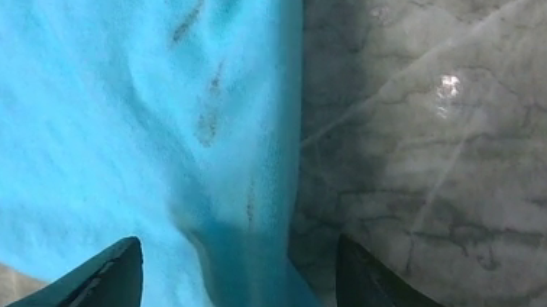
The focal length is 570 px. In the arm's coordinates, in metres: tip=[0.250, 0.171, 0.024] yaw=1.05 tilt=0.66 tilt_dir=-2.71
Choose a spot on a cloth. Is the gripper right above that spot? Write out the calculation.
Cloth: at (45, 32)
Where the gripper would land: (237, 253)
Gap right in the image ≈ -0.069 m
Gap up in the image ≈ 0.047 m
Image right, in the arm's axes = (cos(yaw), sin(yaw)) = (cos(1.05), sin(1.05)) = (0.498, 0.867)
Image up, in the arm's axes = (-sin(yaw), cos(yaw)) = (-0.867, 0.498)
Move = gap right * image right + gap up * image up = -0.069 * (0.498, 0.867) + 0.047 * (-0.867, 0.498) = (-0.075, -0.036) m
New position = tip + move = (0.250, 0.171) + (-0.075, -0.036) = (0.175, 0.135) m
Distance to move = sqrt((-0.075)^2 + (-0.036)^2) = 0.083 m
Lined up (within 0.02 m)? 0.083 >= 0.02, so no
